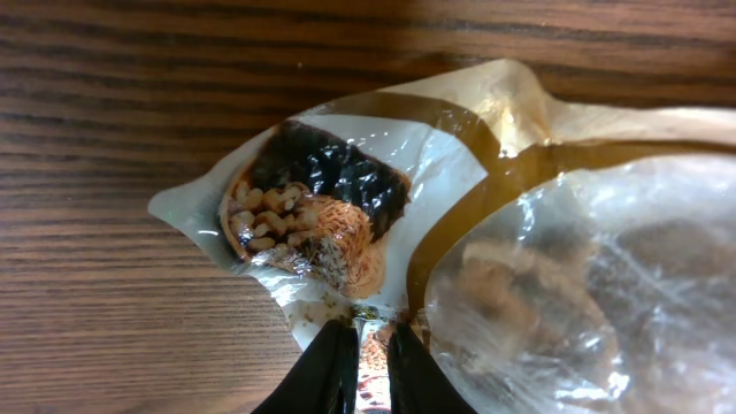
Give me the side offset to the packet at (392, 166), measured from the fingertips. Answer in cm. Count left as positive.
-0.5

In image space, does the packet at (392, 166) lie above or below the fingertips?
above

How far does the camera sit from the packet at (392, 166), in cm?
6.9

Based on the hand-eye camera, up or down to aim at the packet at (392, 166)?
up

